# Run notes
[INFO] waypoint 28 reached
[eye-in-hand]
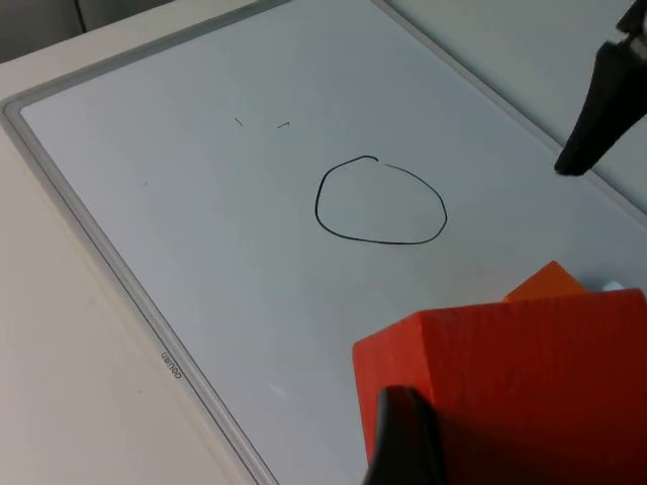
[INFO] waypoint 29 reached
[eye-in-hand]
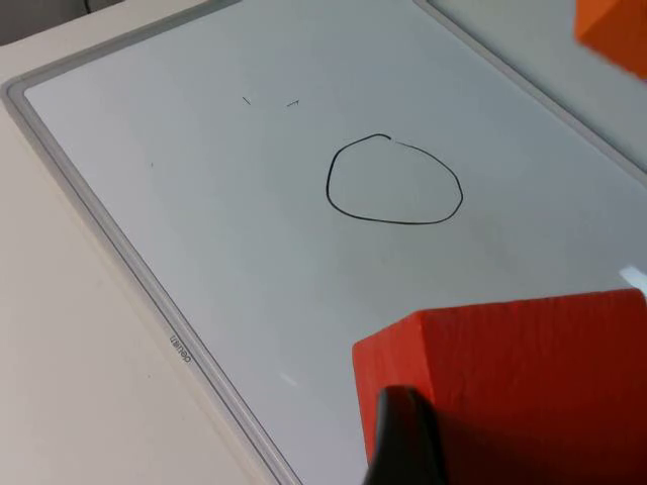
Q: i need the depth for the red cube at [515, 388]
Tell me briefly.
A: Roughly 0.114 m from the viewpoint.
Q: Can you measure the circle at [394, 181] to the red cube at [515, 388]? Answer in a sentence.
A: I'd say 0.389 m.
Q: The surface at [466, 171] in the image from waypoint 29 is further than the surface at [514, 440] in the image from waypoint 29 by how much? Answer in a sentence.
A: The surface at [466, 171] in the image from waypoint 29 is farther by 0.393 m.
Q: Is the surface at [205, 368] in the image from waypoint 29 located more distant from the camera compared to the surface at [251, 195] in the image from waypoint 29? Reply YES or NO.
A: NO
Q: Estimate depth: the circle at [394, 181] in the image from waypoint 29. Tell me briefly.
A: 0.493 m from the camera.
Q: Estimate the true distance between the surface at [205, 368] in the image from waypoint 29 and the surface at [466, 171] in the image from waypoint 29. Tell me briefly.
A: Straight line: 0.260 m.
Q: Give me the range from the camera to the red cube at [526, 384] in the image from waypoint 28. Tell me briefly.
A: Somewhere near 0.114 m.
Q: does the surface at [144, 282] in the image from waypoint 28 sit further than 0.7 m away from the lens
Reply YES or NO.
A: NO
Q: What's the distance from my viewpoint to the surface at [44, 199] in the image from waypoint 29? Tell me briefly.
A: Around 0.467 m.
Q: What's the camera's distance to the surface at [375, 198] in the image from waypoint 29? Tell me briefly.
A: About 0.482 m.
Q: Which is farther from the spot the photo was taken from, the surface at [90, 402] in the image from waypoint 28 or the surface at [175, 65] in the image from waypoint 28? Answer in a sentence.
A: The surface at [175, 65] in the image from waypoint 28 is the farther one.
